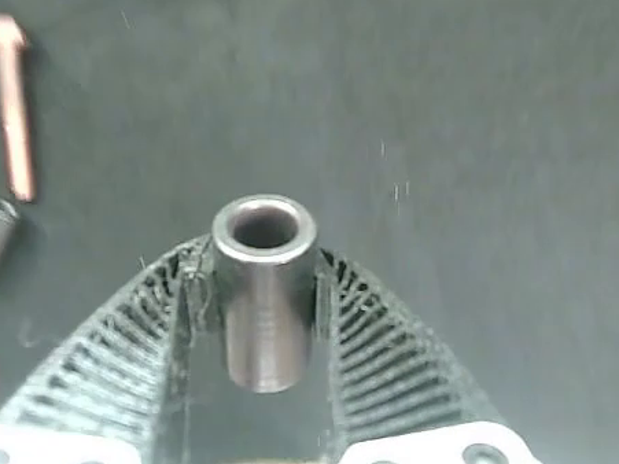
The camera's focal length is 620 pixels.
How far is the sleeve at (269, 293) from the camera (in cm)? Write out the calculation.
Actual size ~ 1.9 cm
Endpoints: (219, 296), (315, 291)
Apparent size = sqrt((315 - 219)**2 + (296 - 291)**2) = 96 px
Depth = focal length * actual size / apparent size = 620 * 1.9 / 96 = 12.3 cm
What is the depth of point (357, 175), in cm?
27.6
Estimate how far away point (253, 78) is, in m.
0.28
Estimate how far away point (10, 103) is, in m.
0.28
